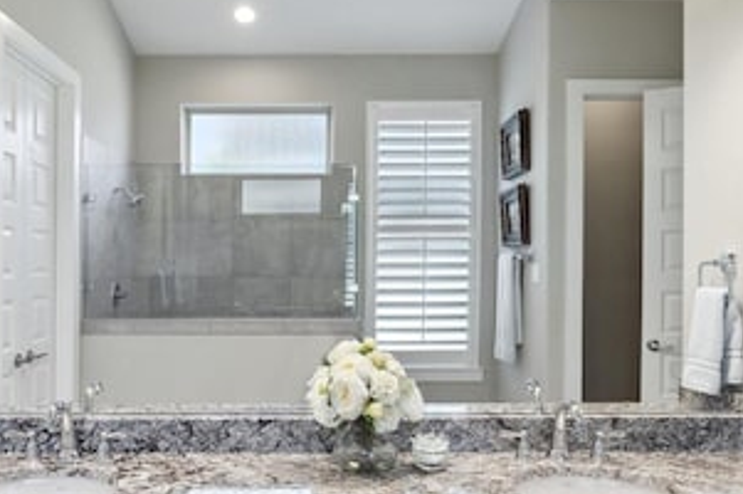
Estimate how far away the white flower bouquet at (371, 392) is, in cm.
184.3
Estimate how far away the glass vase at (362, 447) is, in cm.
186.9
